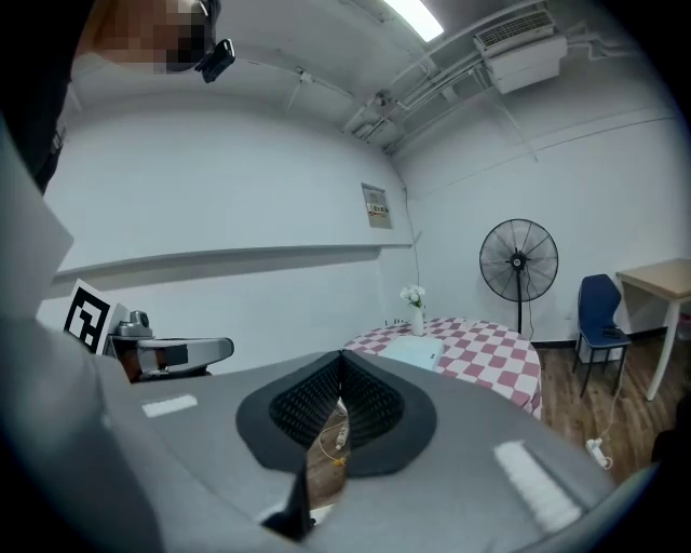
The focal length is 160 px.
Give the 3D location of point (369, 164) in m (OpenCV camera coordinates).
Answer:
(0.360, -1.423, 1.914)

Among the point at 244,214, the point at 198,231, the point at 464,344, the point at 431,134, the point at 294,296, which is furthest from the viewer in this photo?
the point at 431,134

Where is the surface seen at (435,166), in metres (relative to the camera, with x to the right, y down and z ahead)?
(1.265, -1.440, 1.821)

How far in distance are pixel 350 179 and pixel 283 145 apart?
0.77m

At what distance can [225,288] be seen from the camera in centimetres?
100.5

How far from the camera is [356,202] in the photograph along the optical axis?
1.66m

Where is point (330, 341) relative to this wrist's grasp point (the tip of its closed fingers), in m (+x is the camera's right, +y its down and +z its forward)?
(-0.100, 0.589, 1.344)

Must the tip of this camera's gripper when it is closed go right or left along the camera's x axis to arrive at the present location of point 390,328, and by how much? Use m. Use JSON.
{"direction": "right", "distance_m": 0.358}

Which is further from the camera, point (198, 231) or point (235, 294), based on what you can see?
point (235, 294)

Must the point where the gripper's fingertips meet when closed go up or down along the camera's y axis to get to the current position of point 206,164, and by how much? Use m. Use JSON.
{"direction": "up", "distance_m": 0.833}

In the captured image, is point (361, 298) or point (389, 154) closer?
point (361, 298)

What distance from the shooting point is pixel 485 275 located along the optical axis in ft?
4.54

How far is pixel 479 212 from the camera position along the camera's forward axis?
4.963ft

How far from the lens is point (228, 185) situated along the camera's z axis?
3.100 ft

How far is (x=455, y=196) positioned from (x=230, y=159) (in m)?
2.39

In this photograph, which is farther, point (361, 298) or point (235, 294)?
point (361, 298)

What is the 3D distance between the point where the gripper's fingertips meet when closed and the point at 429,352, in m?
0.67

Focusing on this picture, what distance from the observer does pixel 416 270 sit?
2250mm

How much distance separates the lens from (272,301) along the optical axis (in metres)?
1.20

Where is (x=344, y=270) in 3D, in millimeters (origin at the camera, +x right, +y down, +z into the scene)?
(25, -22, 1649)

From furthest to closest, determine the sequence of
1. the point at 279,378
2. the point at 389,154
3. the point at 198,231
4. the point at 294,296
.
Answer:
the point at 389,154 → the point at 294,296 → the point at 198,231 → the point at 279,378

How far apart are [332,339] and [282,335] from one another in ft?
1.56

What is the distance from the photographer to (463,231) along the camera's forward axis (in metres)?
1.70

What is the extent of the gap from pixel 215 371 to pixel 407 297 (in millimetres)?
1377

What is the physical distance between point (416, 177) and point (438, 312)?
6.413 feet

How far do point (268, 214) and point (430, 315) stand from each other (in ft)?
7.62

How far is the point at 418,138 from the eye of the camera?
1.89 meters
